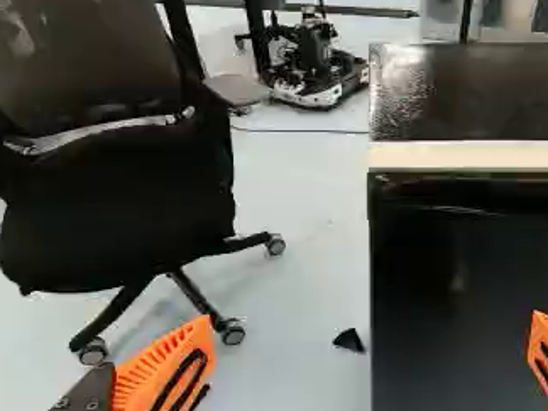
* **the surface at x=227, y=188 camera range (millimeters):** 938
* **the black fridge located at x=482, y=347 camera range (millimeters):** 416
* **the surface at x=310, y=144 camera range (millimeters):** 2117
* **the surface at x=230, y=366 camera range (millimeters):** 1142
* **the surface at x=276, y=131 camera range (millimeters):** 2289
